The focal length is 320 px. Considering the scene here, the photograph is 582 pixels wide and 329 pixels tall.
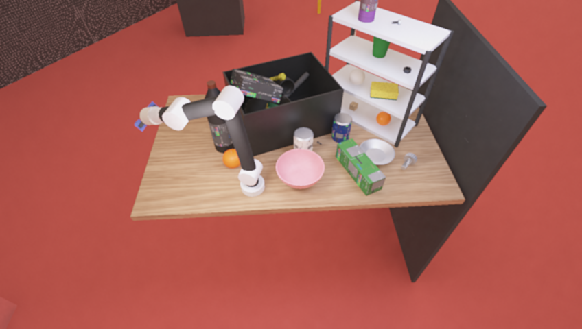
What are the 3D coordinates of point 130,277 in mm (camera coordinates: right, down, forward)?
(-884, 620, 1764)

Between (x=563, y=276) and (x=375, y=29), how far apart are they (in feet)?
5.67

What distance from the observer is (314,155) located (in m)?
1.23

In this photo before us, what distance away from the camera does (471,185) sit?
1.14 metres

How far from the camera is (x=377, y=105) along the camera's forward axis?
127.8cm

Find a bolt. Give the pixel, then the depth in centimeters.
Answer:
[409, 160], 123.7 centimeters

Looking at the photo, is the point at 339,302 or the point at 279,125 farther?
the point at 339,302

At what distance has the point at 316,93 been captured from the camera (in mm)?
1487

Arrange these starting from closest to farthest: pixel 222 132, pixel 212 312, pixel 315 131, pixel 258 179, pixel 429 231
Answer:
pixel 258 179 → pixel 222 132 → pixel 315 131 → pixel 429 231 → pixel 212 312

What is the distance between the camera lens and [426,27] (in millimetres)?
1113

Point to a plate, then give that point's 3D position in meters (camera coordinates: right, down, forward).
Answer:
(378,151), at (0.357, -0.055, 1.310)

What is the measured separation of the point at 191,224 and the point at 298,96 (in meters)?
1.04

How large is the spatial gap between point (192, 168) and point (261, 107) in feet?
1.33

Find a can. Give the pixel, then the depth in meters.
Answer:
[341, 127], 1.276 meters

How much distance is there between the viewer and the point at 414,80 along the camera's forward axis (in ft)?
3.75

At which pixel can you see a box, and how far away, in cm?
(359, 166), 116.3 cm

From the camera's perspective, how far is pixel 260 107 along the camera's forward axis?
1.42 m

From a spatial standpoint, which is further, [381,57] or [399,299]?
[399,299]

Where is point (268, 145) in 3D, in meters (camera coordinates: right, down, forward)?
(-0.090, -0.076, 1.289)

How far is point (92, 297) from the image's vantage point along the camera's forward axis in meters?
1.69

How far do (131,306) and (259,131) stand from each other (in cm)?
119.8
